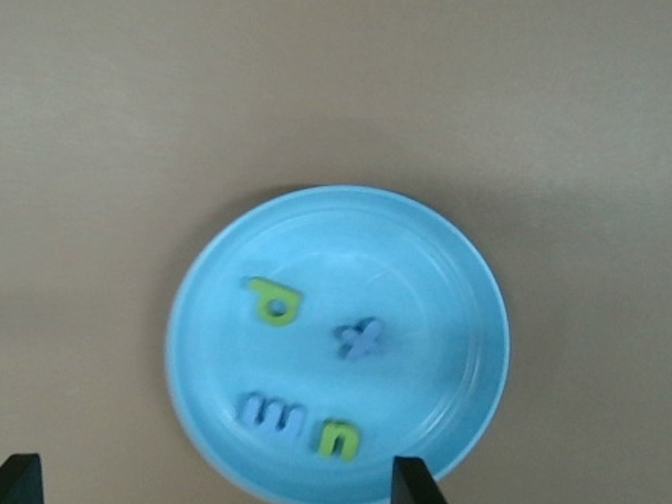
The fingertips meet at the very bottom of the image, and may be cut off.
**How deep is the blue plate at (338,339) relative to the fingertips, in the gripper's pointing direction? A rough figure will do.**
About 205 mm

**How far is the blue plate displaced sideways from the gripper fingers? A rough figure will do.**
Right by 62 mm

